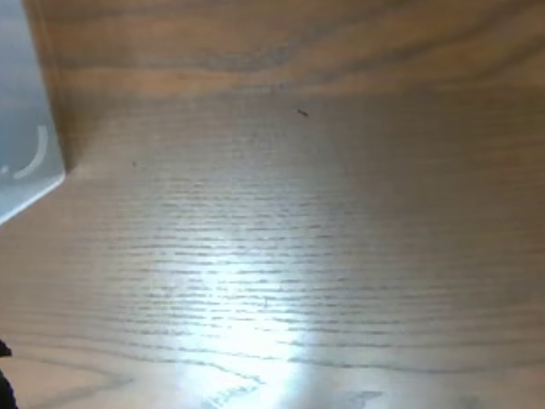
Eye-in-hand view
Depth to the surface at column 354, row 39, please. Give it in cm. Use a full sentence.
The distance from the camera to the surface at column 354, row 39 is 29.0 cm.
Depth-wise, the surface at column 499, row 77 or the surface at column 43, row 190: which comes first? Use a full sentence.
The surface at column 499, row 77 and the surface at column 43, row 190 differ in depth, and the closer of them is the surface at column 499, row 77.
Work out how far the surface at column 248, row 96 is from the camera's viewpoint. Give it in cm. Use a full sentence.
In this image, the depth of the surface at column 248, row 96 is roughly 30.9 cm.
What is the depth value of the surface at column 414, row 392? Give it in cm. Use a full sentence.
Relative to the camera, the surface at column 414, row 392 sits at a depth of 34.3 cm.
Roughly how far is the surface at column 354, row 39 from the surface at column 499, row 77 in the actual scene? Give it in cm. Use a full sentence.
The Euclidean distance from the surface at column 354, row 39 to the surface at column 499, row 77 measures 7.4 cm.
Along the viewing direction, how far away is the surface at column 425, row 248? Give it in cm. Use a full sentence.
The surface at column 425, row 248 has a depth from the camera of 31.5 cm.
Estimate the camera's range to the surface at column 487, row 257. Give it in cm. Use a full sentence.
In this image, the depth of the surface at column 487, row 257 is roughly 31.0 cm.
